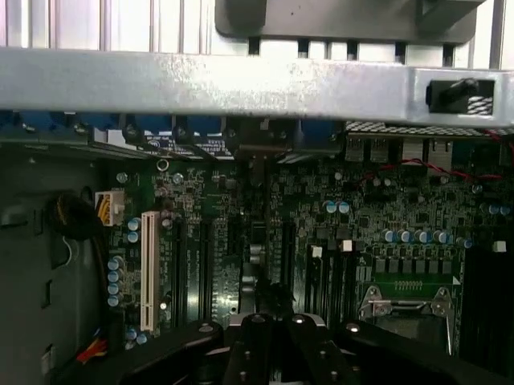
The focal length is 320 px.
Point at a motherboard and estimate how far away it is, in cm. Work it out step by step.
Position in the image: (365, 241)
Opposite edges: (110, 245), (504, 248)
Apparent size = sqrt((504 - 110)**2 + (248 - 245)**2) = 394 px
Real size ~ 28.9 cm
Depth = focal length * real size / apparent size = 320 * 28.9 / 394 = 23.5 cm
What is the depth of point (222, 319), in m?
0.24
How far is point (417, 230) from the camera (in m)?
0.24
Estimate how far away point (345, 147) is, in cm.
22.2
